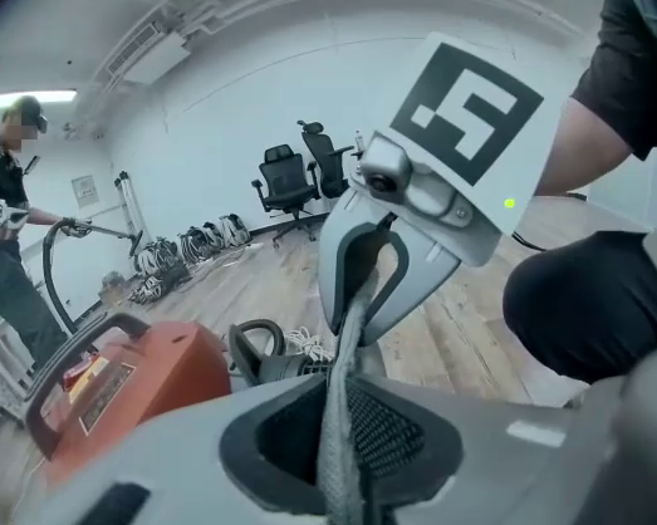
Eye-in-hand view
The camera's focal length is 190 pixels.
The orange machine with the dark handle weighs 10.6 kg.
### From the camera, how far is the point at pixel (353, 342)?
Looks like 0.4 feet.

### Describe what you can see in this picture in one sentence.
A grey gripper with a black-and-white square marker holds a strip of grey fabric in a white-walled room, with an orange machine with a dark handle nearby, coiled cables and black office chairs by the wall, and a person in a cap holding a hose.

### From the camera, how far is the spot at pixel (276, 166)?
Estimated at 6.8 feet.

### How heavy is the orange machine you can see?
10.6 kg

### How much distance separates the camera from the spot at pixel (199, 283)?
I'd say 4.9 feet.

### The spot at pixel (328, 137) is how far from the camera?
The spot at pixel (328, 137) sits about 6.5 feet away.

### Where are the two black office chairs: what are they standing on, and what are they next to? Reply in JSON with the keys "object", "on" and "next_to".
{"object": "two black office chairs", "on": "wood-look floor", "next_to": "white wall"}

